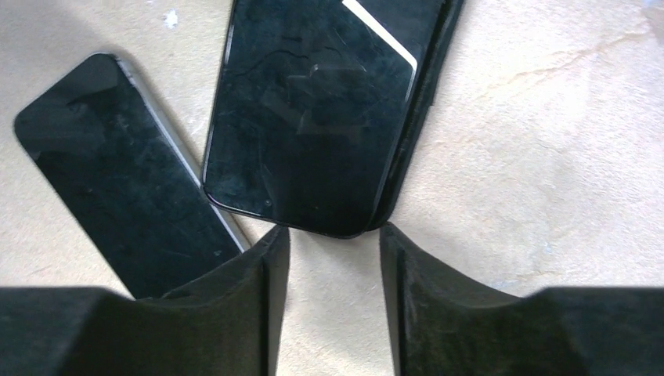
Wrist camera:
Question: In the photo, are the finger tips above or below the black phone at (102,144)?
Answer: below

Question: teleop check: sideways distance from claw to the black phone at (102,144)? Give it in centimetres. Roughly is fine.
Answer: left: 11

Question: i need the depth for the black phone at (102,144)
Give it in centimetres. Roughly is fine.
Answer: 16

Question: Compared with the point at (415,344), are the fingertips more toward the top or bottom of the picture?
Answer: top

